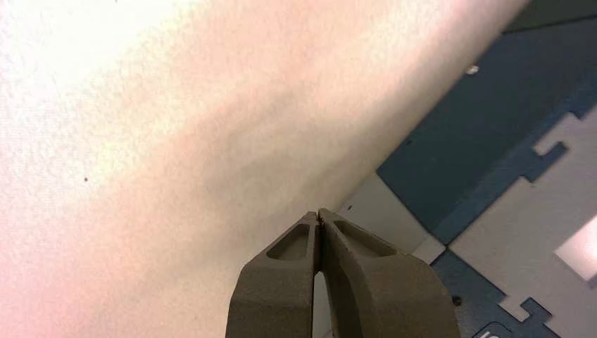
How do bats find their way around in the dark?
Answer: Many bats make high-pitched calls and listen for the echoes.
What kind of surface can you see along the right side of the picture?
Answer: Interlocking jigsaw-edged tiles or mats
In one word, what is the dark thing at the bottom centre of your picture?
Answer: Gripper
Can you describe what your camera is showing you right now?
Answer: A large, pale peach surface, too close and blurry to identify, fills most of the left and top of my view. My dark gripper jaws point up from the bottom with their tips together. On the right there are light grey and dark bluish areas, some with jigsaw-shaped edges.
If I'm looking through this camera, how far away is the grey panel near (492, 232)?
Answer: Approximately 11.8 cm.
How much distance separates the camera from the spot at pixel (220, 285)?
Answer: 22.1 cm, roughly.
